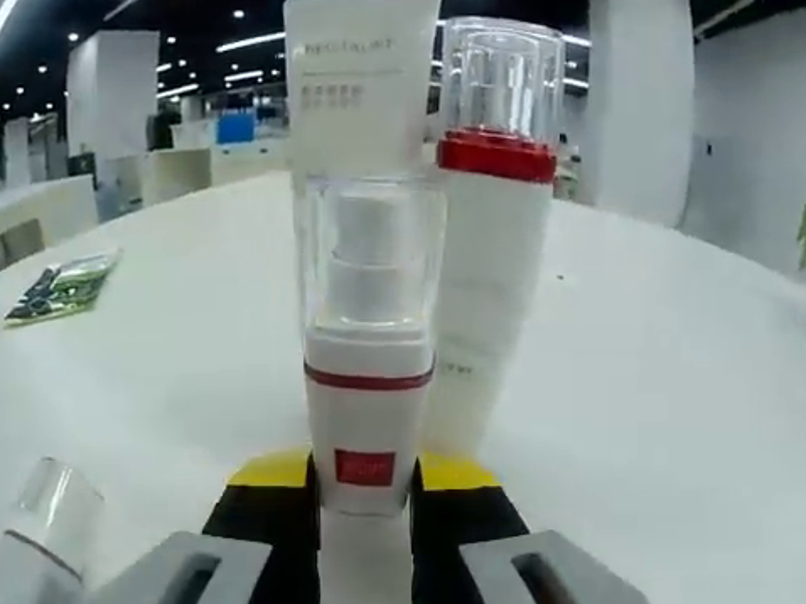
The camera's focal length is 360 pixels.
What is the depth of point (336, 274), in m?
0.069
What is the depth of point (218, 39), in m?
4.011
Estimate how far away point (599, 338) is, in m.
0.262
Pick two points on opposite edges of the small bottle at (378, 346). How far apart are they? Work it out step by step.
Real size ~ 2.6 cm
Edges: (306, 344), (433, 348)
Size in pixels = sqrt((433 - 306)**2 + (348 - 344)**2) = 127 px
